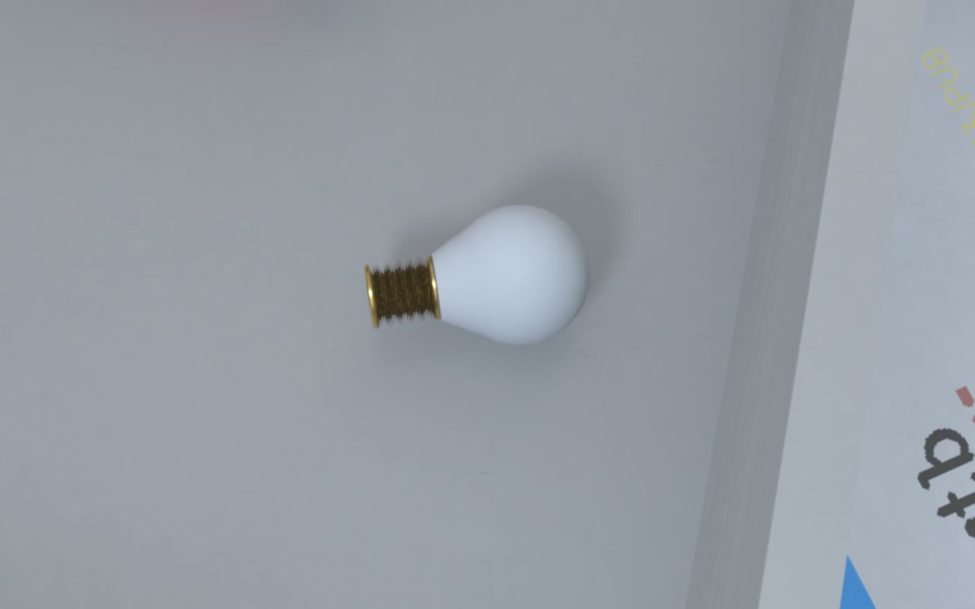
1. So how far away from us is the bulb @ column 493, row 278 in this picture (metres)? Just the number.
0.325
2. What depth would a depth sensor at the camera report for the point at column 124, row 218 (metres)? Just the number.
0.359
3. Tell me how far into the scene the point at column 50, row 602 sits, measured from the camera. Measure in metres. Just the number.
0.329
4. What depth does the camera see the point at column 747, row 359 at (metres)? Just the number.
0.302
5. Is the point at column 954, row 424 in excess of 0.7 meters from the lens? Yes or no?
no
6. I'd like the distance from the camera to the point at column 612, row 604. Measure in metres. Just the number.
0.329
